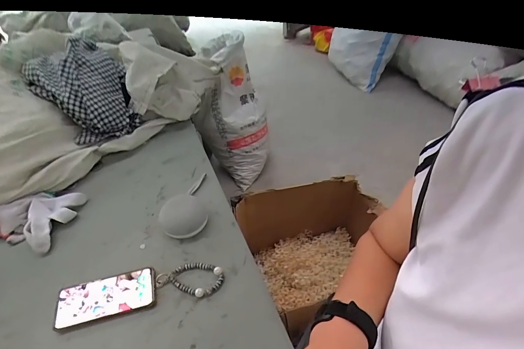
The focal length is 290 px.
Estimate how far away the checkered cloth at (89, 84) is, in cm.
77.0
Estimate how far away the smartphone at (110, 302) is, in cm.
52.5
